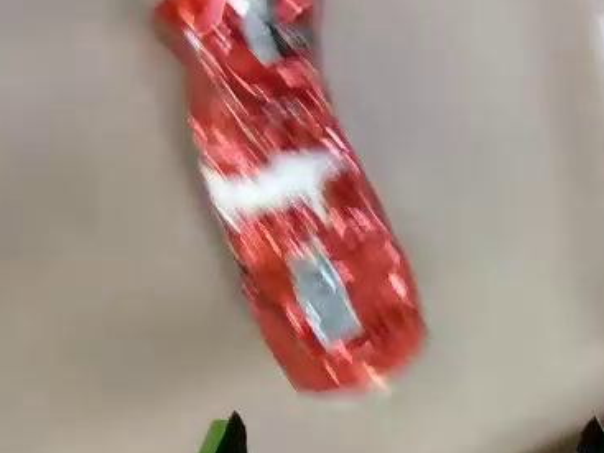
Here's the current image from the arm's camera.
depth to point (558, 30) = 8.6 inches
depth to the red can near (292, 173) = 6.3 inches
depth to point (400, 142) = 8.4 inches
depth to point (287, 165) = 6.3 inches
